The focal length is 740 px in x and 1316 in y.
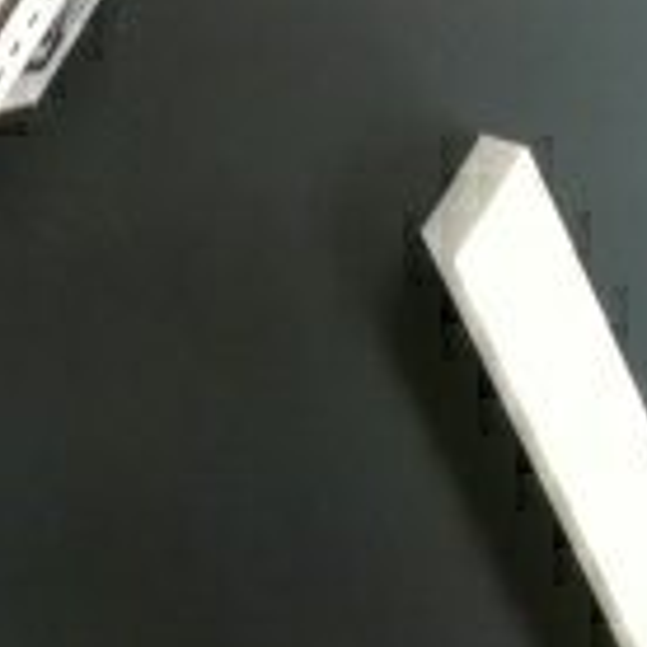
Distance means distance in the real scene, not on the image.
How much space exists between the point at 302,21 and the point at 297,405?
0.180ft

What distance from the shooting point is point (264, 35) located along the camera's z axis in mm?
183

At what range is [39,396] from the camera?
0.19 m

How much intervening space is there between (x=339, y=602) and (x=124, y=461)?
6.2cm

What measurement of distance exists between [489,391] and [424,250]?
28 mm

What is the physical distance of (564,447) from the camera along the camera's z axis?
17.1 centimetres

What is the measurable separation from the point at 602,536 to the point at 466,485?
3.7 cm

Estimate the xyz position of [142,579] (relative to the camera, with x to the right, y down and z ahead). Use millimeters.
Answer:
(-48, 38, 194)

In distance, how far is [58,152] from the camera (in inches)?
7.11

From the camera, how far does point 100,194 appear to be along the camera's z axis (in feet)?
0.60

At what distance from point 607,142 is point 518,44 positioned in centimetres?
2.8

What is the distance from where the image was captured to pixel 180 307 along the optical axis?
0.616ft

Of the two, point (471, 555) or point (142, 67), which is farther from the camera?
point (471, 555)

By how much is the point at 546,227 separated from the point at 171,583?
10.7 cm

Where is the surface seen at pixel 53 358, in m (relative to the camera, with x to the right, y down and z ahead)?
(-0.068, 0.005, 0.185)

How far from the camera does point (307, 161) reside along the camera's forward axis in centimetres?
18.8

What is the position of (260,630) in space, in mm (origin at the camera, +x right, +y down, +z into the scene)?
(-17, 47, 199)

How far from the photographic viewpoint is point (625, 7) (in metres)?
0.19

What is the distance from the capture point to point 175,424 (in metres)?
0.19
